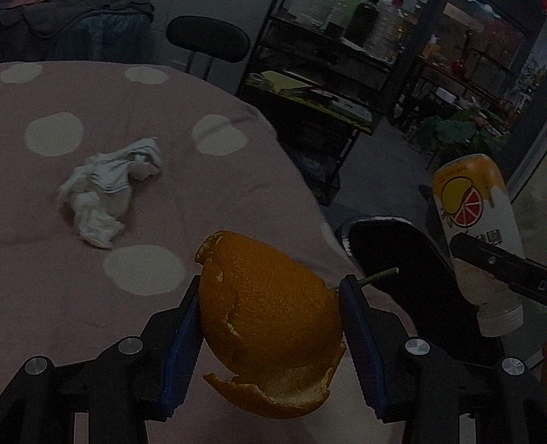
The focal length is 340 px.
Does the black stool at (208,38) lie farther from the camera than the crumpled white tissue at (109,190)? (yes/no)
yes

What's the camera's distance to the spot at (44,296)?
0.178 meters

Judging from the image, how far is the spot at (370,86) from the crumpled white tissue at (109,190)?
0.714 meters

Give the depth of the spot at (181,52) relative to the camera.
1.204 meters

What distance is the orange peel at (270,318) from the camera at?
0.097 meters

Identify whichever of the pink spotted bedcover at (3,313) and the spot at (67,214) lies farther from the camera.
the spot at (67,214)

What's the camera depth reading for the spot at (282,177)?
0.358 meters

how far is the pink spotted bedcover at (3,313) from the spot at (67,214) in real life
0.128 meters

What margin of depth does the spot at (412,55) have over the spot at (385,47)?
2.909 meters

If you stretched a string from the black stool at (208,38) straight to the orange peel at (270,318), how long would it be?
1.118 meters

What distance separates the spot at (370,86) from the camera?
0.778 meters

